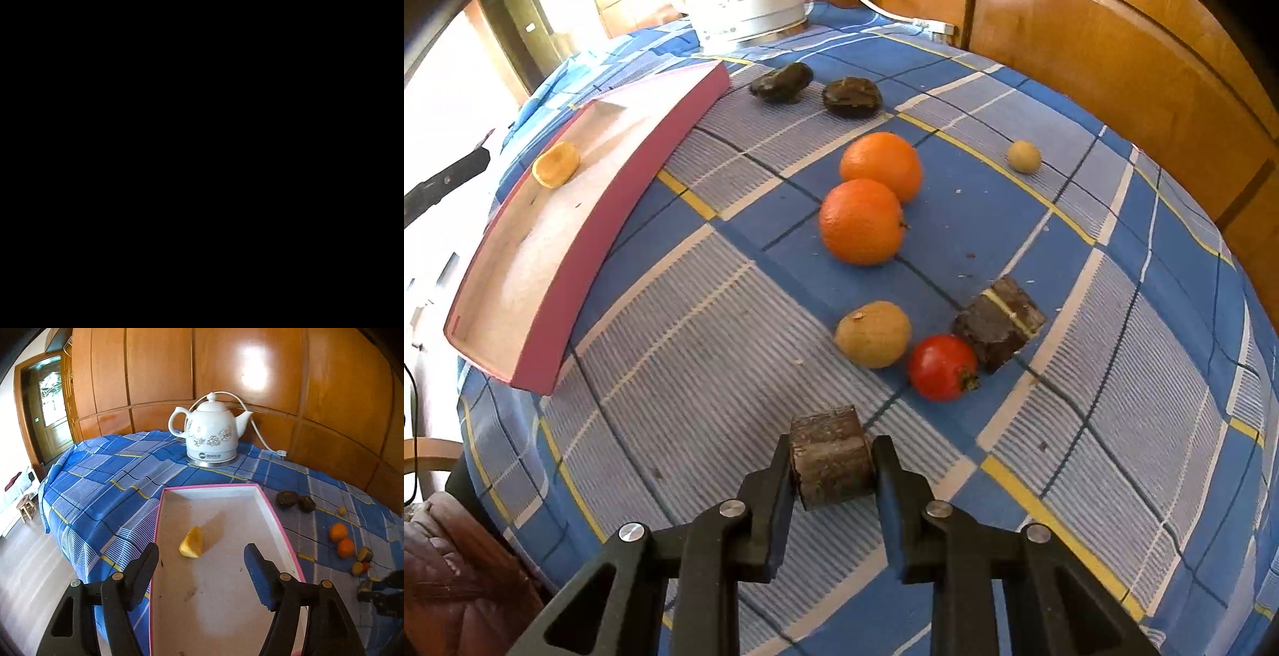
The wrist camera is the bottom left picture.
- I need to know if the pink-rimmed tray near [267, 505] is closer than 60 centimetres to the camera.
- Yes.
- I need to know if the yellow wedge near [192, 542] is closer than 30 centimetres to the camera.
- Yes.
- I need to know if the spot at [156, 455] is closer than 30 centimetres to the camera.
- No.
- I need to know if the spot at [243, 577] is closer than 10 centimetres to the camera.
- No.
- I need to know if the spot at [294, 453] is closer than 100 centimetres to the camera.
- Yes.
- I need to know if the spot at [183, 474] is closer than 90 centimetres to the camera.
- Yes.
